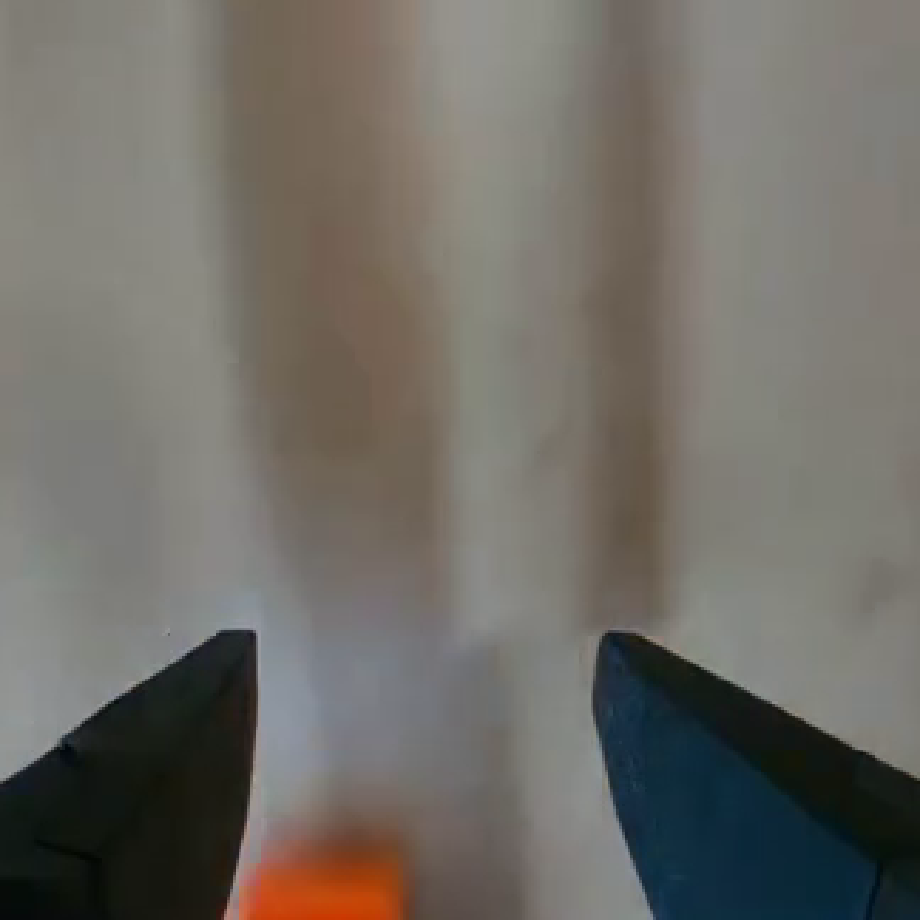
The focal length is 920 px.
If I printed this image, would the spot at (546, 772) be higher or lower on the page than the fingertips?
Lower
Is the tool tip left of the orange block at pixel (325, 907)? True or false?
False
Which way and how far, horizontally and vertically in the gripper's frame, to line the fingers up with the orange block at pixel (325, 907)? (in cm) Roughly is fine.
2 left, 9 down
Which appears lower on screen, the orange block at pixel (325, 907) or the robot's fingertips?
The orange block at pixel (325, 907)
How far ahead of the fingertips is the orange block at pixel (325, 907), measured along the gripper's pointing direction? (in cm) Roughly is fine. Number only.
6
